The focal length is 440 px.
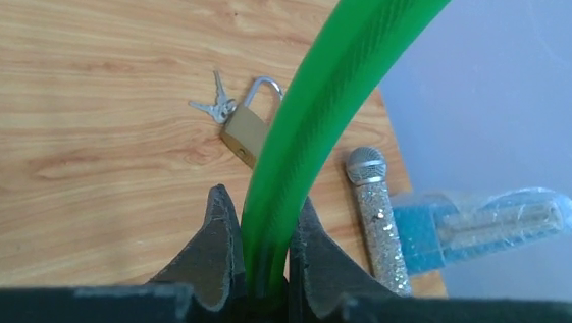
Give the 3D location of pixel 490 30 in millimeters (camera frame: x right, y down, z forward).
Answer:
(314, -202, 675)

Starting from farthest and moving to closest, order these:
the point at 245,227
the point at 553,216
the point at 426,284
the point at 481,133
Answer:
the point at 481,133 → the point at 426,284 → the point at 553,216 → the point at 245,227

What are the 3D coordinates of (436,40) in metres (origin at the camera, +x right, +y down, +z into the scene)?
(0.248, -0.200, 0.726)

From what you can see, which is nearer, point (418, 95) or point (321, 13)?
point (321, 13)

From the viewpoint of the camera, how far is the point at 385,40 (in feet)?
0.21

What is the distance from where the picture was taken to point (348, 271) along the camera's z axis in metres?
0.08

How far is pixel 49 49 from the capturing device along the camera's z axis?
0.32 meters

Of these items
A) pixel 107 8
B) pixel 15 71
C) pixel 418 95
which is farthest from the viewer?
pixel 418 95

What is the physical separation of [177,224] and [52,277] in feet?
0.34

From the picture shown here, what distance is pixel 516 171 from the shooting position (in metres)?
0.67

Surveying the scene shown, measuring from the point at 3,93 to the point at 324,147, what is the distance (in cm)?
28.9

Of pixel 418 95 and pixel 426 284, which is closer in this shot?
pixel 426 284

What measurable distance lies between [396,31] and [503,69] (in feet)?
2.27

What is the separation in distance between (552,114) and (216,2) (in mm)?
494

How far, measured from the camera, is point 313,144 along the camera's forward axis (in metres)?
0.08

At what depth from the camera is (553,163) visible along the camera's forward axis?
638 millimetres

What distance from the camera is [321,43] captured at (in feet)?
0.22

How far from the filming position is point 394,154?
692mm

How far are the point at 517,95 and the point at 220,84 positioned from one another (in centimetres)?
46.4

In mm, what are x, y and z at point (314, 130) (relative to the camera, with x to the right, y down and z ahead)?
(5, -5, 76)

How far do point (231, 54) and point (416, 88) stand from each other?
39.7 cm

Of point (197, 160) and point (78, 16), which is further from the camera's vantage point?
point (197, 160)

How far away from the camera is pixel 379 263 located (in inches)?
20.95
